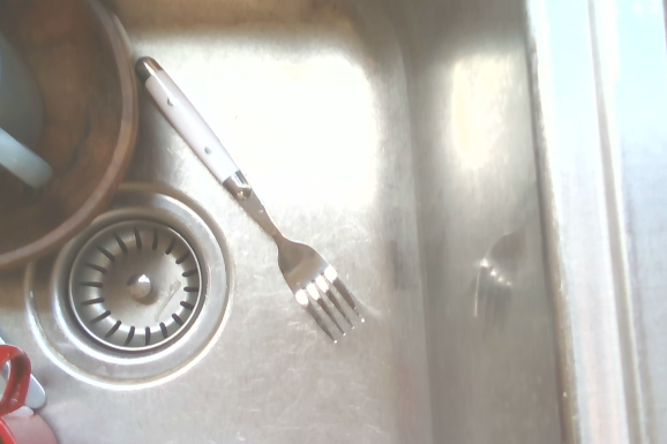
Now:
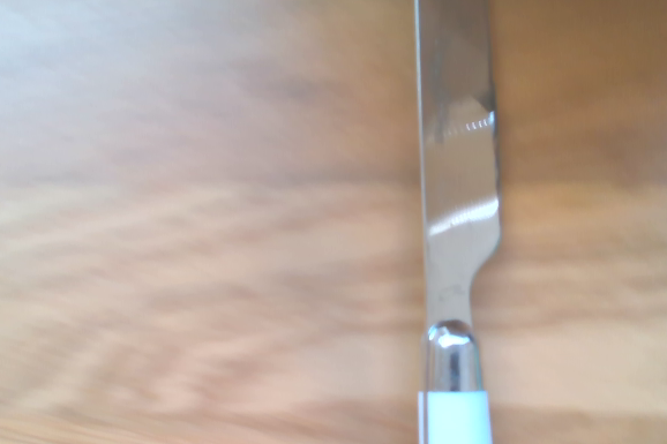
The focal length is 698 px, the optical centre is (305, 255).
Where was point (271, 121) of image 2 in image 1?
out of view
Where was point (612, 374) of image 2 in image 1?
out of view
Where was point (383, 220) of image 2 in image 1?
out of view
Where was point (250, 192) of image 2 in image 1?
out of view
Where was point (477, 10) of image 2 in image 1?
out of view
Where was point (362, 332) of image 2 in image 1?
out of view
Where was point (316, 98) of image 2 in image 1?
out of view
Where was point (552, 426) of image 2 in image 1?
out of view
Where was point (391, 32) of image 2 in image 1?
out of view
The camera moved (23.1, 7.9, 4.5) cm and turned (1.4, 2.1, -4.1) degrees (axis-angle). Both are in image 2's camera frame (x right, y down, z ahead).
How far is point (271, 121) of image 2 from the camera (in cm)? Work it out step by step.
In image 1: out of view, so can't triangulate
Depth by eye ≈ 16.1 cm
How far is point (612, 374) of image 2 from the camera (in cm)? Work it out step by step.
In image 1: out of view, so can't triangulate
Depth by eye ≈ 15.8 cm
